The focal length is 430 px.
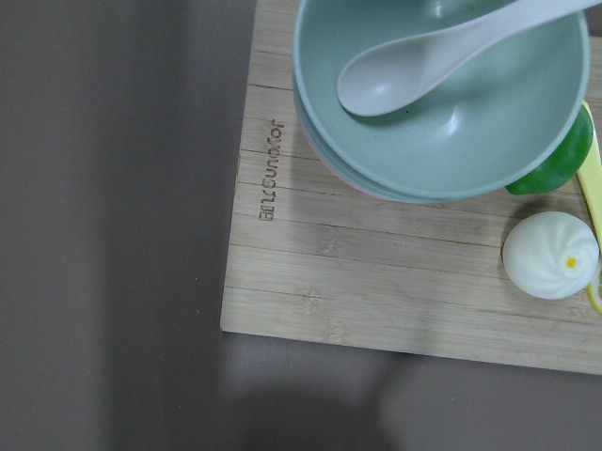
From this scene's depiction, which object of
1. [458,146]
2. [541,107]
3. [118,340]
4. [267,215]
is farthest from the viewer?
[118,340]

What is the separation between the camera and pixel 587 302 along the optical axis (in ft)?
1.034

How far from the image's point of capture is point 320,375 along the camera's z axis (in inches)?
13.05

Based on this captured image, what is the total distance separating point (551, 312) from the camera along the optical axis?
0.315 metres

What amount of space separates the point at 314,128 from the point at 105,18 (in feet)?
0.687

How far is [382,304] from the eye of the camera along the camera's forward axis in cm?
31.3

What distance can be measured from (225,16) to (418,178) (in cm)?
18.8

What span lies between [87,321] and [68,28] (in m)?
0.214

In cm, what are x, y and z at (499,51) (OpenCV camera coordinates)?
(10.6, -9.4, 23.5)

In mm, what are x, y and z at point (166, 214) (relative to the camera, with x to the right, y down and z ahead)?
(-100, -7, 321)

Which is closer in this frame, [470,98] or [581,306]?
[470,98]

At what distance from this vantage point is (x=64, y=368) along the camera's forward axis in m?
0.332

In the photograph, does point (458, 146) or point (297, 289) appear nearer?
point (458, 146)

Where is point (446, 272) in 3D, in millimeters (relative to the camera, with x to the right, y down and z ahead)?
(103, 35, 311)

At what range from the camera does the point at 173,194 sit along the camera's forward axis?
0.319m

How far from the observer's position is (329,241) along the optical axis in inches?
12.12

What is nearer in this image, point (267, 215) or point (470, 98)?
point (470, 98)

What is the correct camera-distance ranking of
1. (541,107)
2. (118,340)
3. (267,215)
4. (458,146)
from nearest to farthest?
(541,107) < (458,146) < (267,215) < (118,340)

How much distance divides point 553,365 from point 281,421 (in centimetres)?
20.7

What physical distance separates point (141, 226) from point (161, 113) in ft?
0.277

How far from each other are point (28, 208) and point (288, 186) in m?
0.194

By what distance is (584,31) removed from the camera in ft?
0.649

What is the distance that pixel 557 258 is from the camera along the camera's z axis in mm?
278
